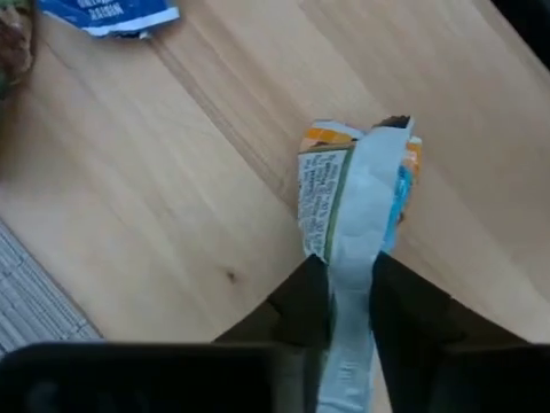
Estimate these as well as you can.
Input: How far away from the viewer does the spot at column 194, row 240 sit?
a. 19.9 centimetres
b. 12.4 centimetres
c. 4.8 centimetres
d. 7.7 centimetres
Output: b. 12.4 centimetres
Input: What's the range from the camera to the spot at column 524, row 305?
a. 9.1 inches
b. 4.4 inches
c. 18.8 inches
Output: b. 4.4 inches
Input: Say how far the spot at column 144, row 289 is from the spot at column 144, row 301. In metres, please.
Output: 0.004 metres
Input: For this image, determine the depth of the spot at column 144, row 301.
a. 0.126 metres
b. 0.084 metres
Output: a. 0.126 metres
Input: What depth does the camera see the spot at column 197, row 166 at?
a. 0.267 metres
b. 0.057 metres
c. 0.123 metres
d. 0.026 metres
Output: c. 0.123 metres
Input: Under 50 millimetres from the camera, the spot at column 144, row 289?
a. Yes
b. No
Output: b. No
